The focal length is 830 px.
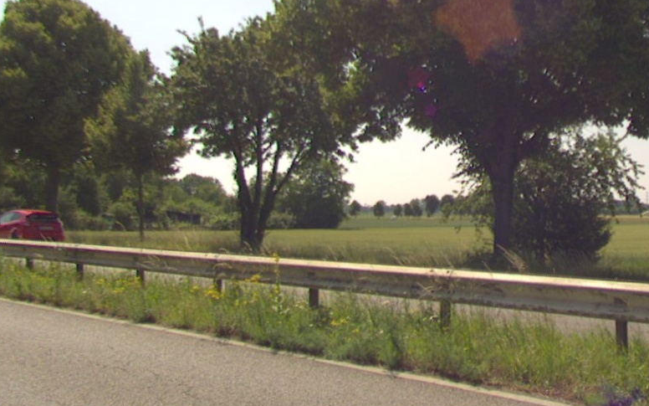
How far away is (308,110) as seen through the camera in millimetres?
31154

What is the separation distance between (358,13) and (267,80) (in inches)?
342

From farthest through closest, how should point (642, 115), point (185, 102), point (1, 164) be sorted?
point (1, 164), point (185, 102), point (642, 115)

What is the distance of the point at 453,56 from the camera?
74.8ft

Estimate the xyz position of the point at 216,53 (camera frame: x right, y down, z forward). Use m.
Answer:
(-3.99, -5.50, 32.53)

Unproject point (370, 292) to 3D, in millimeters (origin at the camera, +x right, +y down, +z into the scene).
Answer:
(484, 893, 8654)

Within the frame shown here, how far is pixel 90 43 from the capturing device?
55.1m

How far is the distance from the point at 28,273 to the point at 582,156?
27.4 meters

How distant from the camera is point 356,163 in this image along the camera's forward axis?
110 feet

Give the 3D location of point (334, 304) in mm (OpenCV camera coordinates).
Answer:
(141, 1178, 10114)

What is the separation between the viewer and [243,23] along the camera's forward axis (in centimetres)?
3389

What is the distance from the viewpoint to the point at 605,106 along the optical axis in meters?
21.9

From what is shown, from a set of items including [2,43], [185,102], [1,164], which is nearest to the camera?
[185,102]

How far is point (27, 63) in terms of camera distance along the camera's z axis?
52.5m

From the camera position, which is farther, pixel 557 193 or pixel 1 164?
pixel 1 164

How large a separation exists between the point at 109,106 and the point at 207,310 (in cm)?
3739

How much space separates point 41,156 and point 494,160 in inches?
1450

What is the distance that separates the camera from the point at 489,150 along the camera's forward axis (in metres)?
25.5

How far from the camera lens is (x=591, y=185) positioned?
34.9m

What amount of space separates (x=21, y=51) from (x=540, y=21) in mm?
40269

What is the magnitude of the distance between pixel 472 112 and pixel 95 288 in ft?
53.7

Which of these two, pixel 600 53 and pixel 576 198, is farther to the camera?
pixel 576 198

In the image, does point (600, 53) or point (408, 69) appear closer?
point (600, 53)
